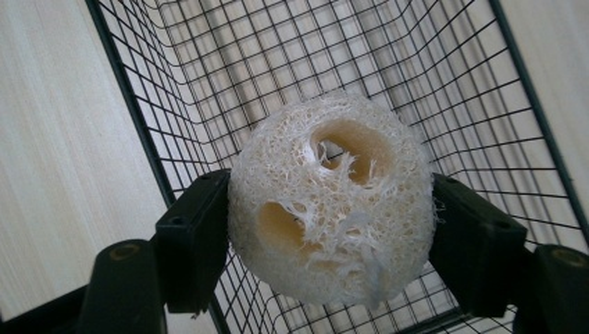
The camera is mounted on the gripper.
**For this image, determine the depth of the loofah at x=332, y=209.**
6.9 cm.

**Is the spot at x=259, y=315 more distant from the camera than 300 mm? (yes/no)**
No.

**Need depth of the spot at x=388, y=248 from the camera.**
7.0 cm.

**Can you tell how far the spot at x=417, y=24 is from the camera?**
17.3 cm.

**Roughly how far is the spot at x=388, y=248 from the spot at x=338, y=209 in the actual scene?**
1.5 cm.

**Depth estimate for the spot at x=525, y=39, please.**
19.0 cm.

